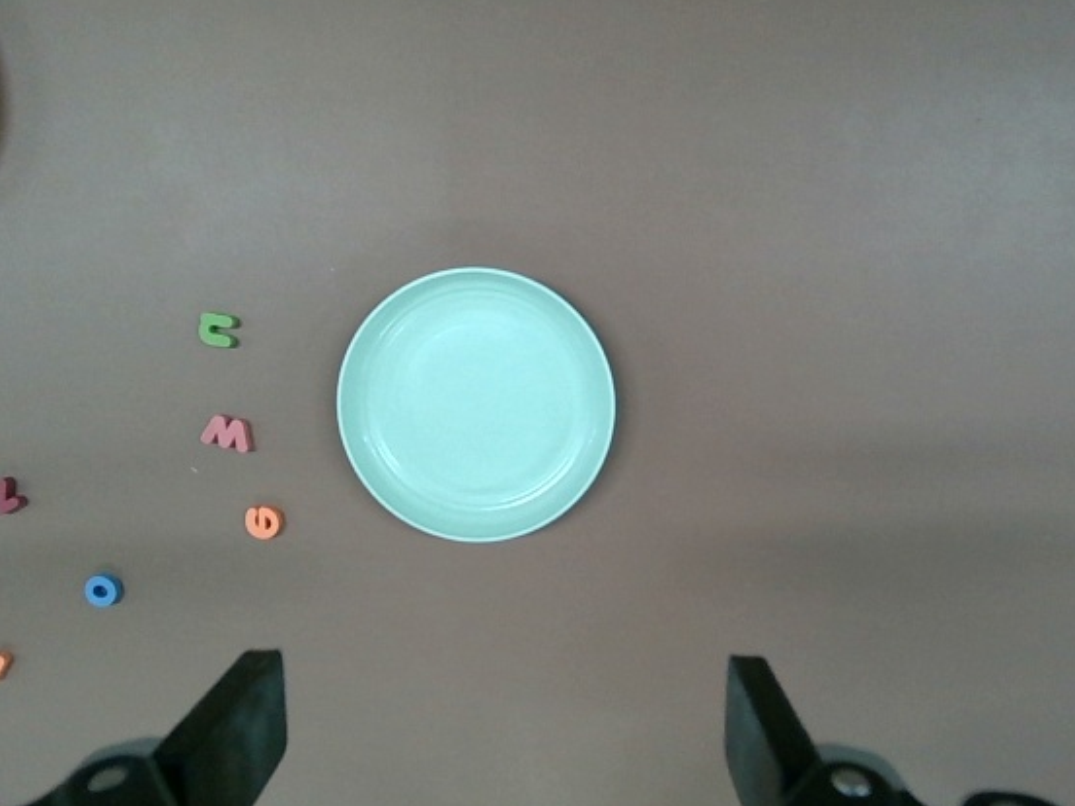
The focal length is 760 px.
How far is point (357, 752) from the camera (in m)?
0.608
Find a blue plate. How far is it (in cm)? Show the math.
Pixel: (476, 405)
Edges: (337, 404), (614, 404)
Apparent size = 614 − 337 = 277 px
Actual size ≈ 19.7 cm
Distance from the camera = focal length × actual size ÷ apparent size = 760 × 19.7 ÷ 277 = 54.1 cm
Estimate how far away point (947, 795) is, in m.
0.600
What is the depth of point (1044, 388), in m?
0.550
